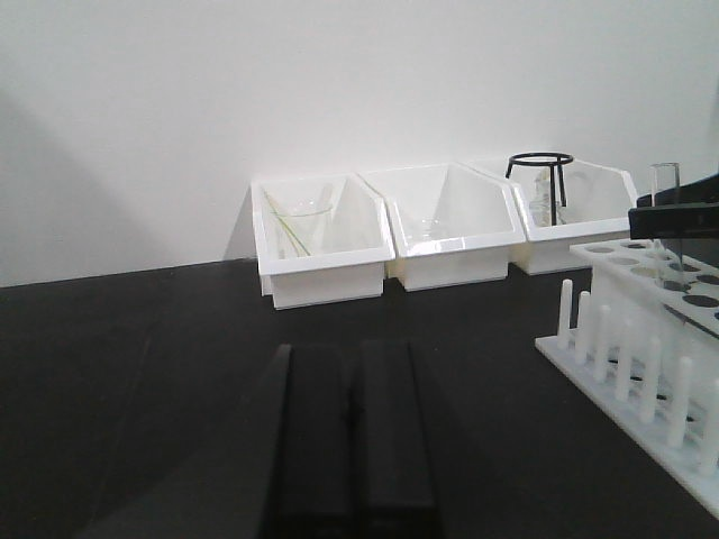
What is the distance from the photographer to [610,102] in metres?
0.869

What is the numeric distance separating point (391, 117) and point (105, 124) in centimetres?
39.5

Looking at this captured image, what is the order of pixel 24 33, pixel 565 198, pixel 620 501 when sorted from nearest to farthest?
pixel 620 501, pixel 24 33, pixel 565 198

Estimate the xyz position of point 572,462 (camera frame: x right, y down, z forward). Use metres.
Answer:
(0.151, 0.146, 0.377)

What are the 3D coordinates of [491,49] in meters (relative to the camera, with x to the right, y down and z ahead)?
(0.207, -0.286, 0.807)

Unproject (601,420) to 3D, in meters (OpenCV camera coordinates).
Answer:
(0.189, 0.130, 0.416)

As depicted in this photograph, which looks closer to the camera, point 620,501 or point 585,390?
point 620,501

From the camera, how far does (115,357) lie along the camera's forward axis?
1.843ft

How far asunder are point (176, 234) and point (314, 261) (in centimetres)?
28.9

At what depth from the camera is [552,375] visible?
0.477 metres

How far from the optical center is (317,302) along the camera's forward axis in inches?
25.33

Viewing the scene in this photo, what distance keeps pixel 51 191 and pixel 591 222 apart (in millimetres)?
700

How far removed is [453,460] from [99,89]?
768 millimetres

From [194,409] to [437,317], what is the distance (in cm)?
26.5

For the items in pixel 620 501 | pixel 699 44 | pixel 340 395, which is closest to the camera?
pixel 340 395

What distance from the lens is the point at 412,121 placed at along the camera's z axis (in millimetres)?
819

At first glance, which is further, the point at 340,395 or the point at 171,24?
the point at 171,24

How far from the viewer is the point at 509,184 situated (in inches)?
26.56

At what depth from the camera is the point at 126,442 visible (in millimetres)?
430

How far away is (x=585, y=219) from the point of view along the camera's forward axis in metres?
0.765

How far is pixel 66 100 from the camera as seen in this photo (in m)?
0.723

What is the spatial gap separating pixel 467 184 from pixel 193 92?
396 mm

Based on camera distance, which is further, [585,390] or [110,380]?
[110,380]
